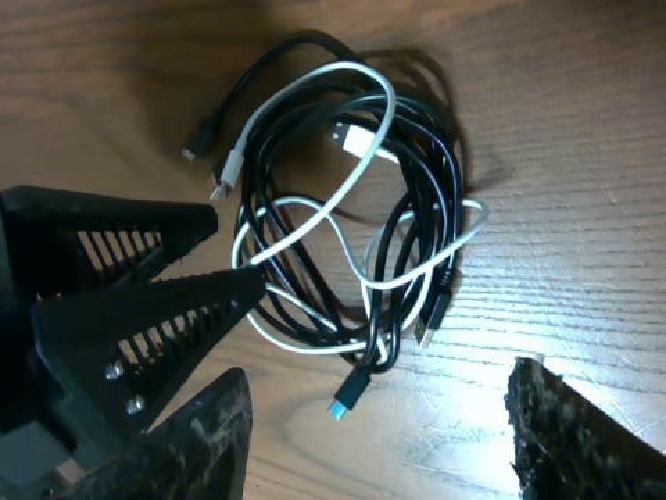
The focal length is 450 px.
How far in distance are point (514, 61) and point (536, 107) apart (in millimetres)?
20

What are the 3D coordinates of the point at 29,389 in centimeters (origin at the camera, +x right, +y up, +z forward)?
(-8.5, -3.9, 13.4)

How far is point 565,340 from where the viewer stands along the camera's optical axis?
0.642 feet

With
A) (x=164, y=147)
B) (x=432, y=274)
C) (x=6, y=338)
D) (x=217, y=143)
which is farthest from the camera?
(x=164, y=147)

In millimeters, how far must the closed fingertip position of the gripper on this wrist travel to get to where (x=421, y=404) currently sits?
162

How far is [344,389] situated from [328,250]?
7.2 centimetres

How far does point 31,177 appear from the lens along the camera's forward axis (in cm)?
35.5

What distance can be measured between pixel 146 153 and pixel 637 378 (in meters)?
0.29

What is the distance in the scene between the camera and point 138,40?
0.879ft

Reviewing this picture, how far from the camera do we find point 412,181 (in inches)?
7.85

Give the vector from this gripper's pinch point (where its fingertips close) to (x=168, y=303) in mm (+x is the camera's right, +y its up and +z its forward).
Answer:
(-63, 16, 62)

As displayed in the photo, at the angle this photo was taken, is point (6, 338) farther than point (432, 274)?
No

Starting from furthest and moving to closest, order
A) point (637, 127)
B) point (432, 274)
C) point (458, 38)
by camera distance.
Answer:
point (432, 274) > point (458, 38) > point (637, 127)

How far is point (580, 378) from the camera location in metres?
0.20

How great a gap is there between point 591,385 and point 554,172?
98 millimetres

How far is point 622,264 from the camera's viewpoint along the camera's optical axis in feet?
0.58

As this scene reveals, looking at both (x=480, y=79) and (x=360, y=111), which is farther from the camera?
(x=360, y=111)

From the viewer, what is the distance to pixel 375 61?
0.668 feet

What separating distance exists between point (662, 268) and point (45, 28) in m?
0.38

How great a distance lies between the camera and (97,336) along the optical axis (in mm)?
139

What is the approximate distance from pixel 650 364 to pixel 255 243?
202 mm

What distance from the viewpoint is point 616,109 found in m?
0.16

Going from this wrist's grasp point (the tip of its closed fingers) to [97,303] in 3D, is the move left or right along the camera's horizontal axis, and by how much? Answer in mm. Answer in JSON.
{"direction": "left", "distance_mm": 79}

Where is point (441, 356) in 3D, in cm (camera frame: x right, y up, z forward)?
(5.6, -5.5, 22.9)

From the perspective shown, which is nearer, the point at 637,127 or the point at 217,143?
the point at 637,127

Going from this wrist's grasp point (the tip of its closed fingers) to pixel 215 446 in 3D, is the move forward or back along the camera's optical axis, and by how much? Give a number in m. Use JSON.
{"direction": "back", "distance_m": 0.018}

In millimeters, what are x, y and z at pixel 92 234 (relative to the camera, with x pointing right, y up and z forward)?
(-98, 7, 191)
